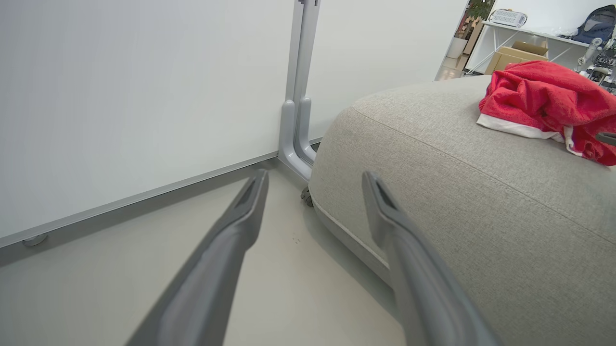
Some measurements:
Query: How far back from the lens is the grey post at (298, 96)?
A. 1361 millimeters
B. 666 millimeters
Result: B. 666 millimeters
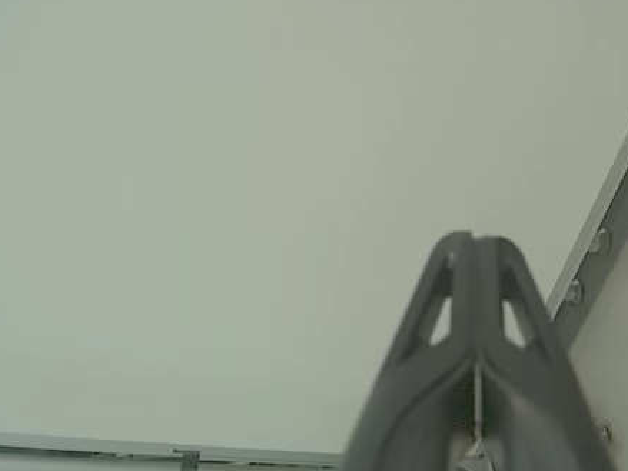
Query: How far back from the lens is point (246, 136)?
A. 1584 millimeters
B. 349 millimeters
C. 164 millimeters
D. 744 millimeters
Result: D. 744 millimeters
